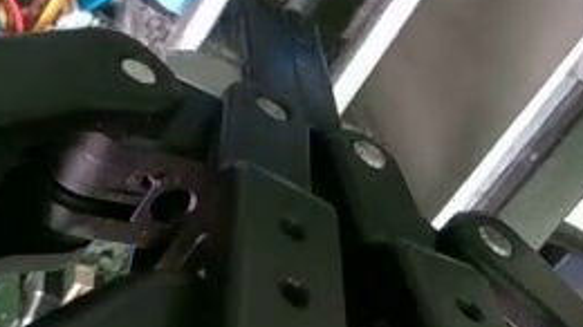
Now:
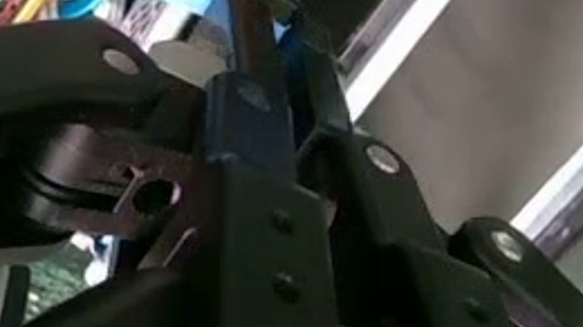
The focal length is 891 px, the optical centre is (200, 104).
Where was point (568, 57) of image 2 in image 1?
[523, 7]
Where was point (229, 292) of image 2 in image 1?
on the gripper
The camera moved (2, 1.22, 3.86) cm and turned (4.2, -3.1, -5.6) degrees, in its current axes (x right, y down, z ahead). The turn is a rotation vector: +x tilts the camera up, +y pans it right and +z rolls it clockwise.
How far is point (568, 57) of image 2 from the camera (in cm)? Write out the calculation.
Match in image 1: (523, 7)
Lens distortion: small
Without the rotation = (523, 7) rotated by (-4.2, 3.1, 5.6) degrees = (582, 106)
Disparity in y = 106 - 57 = 49 px
Pixels from centre = 106 - 104 = 2 px
Depth = (focal length * move down - pixels from centre * move ahead) / disparity = (891 * 1.22 - 2 * 3.86) / 49 = (1087.02 - 7.72) / 49 = 1079.3 / 49 = 22.0 cm
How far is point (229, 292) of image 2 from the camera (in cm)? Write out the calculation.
Match in image 1: it moves with the camera, so can't triangulate
Estimated depth: about 7.9 cm
